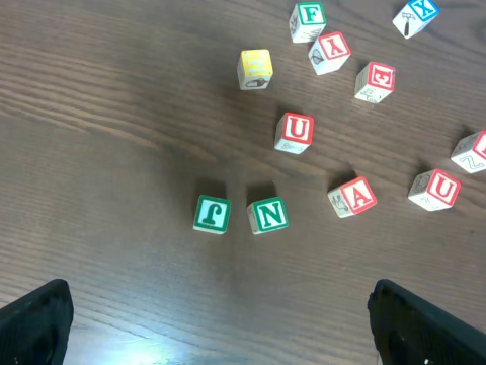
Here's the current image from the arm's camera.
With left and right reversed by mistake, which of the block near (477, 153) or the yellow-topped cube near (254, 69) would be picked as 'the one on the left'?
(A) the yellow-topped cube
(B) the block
(B) the block

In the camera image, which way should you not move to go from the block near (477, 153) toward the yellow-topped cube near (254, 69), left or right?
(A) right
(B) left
(A) right

